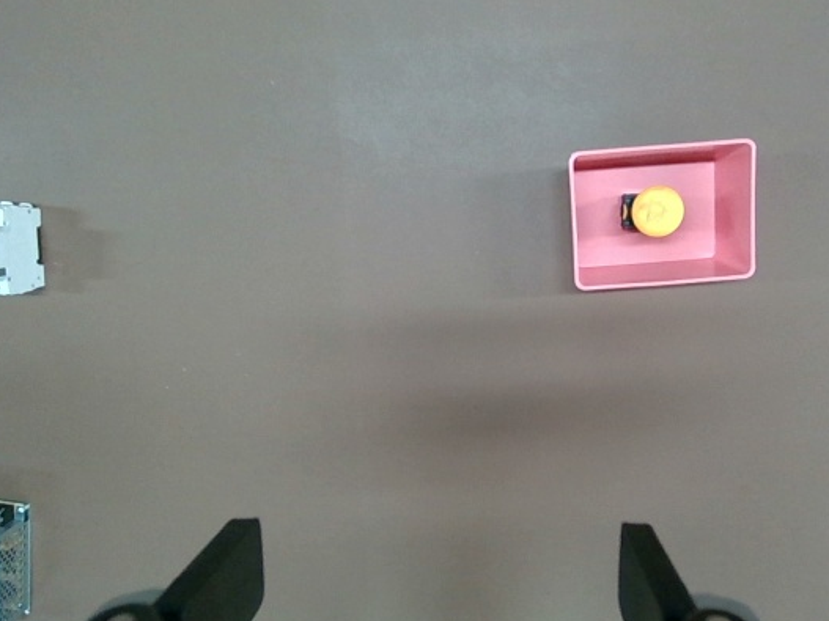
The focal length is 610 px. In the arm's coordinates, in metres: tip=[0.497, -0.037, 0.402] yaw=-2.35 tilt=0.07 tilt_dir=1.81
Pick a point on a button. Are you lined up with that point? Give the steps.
Button: at (659, 211)
Where the gripper would land: (485, 306)
Gap right in the image ≈ 0.136 m
Gap up in the image ≈ 0.085 m
Image right, in the arm's axes = (cos(yaw), sin(yaw)) = (cos(-2.35), sin(-2.35)) = (-0.703, -0.711)
Image up, in the arm's axes = (-sin(yaw), cos(yaw)) = (0.711, -0.703)
Move = gap right * image right + gap up * image up = 0.136 * (-0.703, -0.711) + 0.085 * (0.711, -0.703) = (-0.035, -0.156) m
Goal = tip + move = (0.497, -0.037) + (-0.035, -0.156) = (0.462, -0.193) m
Distance to move = sqrt((-0.035)^2 + (-0.156)^2) = 0.160 m
Lined up (within 0.02 m)? 0.160 >= 0.02, so no
